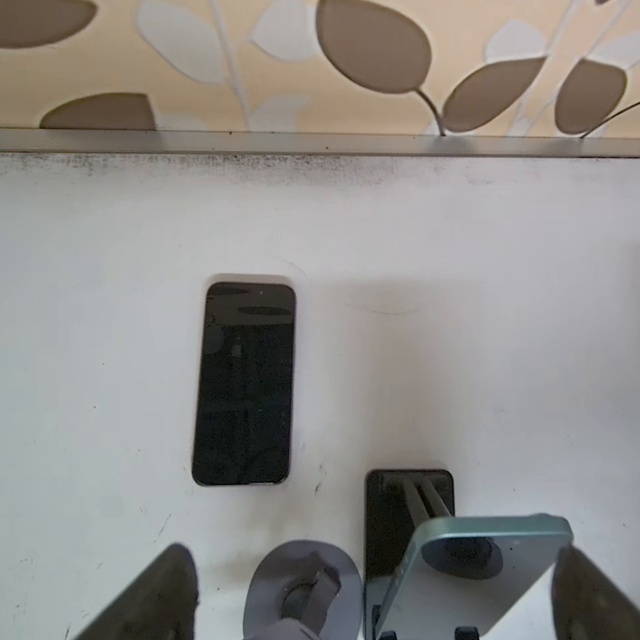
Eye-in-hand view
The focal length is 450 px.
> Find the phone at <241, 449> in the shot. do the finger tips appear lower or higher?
Lower.
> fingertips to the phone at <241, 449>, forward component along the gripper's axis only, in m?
0.193 meters.
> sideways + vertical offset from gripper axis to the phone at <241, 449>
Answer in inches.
Left by 3.9 inches, then down by 5.7 inches.
